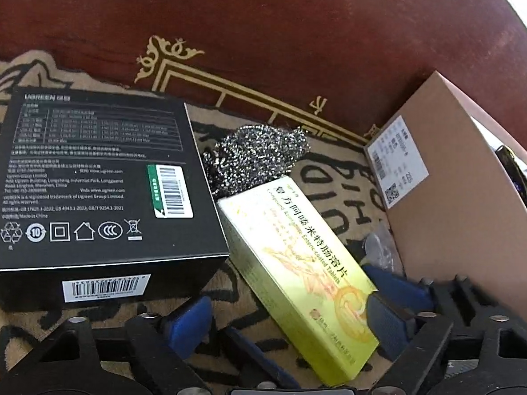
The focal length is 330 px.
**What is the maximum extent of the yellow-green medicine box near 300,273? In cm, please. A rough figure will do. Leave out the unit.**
12

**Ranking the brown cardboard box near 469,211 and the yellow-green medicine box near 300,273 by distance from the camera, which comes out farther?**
brown cardboard box

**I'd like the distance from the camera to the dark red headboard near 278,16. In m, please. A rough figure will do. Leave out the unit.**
0.23

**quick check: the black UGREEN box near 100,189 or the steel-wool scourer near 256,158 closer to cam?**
black UGREEN box

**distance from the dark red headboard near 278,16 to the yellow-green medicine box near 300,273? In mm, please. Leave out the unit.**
197

